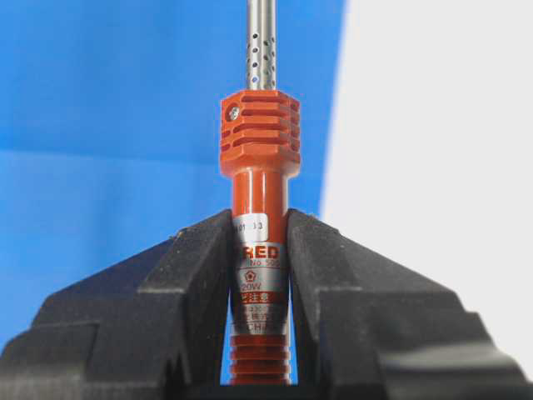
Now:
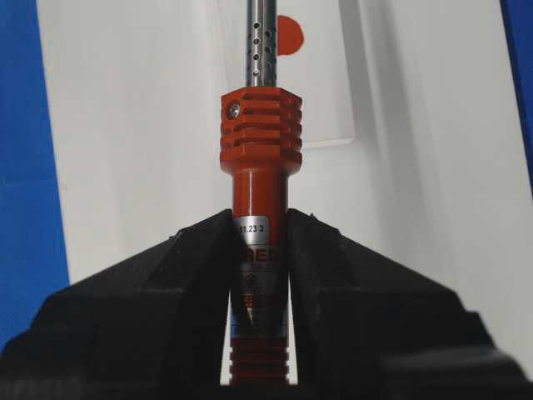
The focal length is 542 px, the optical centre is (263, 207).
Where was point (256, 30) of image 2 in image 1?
moved
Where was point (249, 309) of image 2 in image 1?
moved
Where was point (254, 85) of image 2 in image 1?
moved
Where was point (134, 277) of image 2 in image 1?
on the gripper
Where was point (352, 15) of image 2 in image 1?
out of view
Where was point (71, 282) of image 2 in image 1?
hidden
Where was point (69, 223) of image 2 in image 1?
[334, 219]
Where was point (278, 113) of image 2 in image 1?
moved
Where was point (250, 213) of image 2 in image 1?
moved
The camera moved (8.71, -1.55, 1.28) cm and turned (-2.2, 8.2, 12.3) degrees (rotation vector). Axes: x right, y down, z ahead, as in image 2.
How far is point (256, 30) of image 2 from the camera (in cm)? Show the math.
Same point in image 1: it moved, so can't triangulate
Depth by eye ≈ 15.9 cm
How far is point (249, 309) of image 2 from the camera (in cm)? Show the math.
Same point in image 1: it moved, so can't triangulate
Depth by eye ≈ 14.6 cm
